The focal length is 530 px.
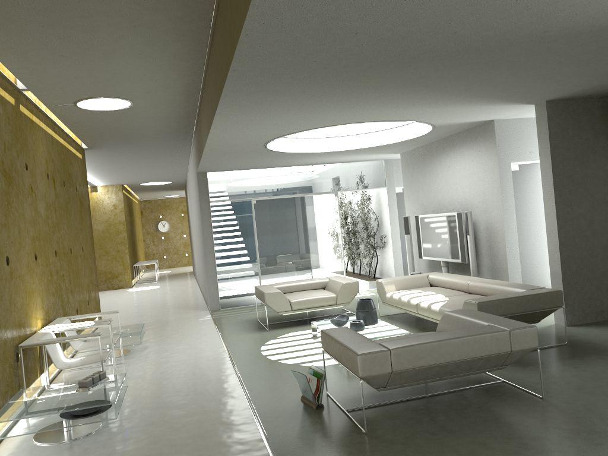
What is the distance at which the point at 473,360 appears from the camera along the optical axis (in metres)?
3.95

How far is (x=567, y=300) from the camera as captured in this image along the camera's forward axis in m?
6.29

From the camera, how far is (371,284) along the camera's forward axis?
11.2 metres

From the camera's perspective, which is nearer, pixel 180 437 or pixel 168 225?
pixel 180 437

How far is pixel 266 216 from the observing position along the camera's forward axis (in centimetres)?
1049

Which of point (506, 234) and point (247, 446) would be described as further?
point (506, 234)

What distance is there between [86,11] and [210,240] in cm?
653

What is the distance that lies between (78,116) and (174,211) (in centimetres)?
1775

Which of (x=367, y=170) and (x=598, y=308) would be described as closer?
(x=598, y=308)

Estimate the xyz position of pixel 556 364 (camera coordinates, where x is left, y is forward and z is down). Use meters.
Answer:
(-2.35, 4.90, 1.27)

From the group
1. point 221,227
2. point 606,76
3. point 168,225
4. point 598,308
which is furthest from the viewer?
point 168,225

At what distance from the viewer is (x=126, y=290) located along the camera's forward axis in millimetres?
16159

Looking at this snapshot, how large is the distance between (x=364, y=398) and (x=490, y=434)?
1.20 metres

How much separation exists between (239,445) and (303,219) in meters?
7.12

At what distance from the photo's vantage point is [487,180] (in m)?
7.56

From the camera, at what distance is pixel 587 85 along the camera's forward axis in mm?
5624

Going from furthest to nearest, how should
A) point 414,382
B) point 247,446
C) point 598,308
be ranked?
1. point 598,308
2. point 414,382
3. point 247,446

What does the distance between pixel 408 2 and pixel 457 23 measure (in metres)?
0.57

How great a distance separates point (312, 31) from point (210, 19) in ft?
5.01

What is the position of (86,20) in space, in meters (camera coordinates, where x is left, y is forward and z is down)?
(1.73, 4.18, -1.65)

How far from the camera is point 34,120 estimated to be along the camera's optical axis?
637 cm

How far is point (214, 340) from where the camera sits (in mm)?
7447

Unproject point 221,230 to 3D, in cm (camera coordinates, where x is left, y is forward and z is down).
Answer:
(162, 1032, 5)
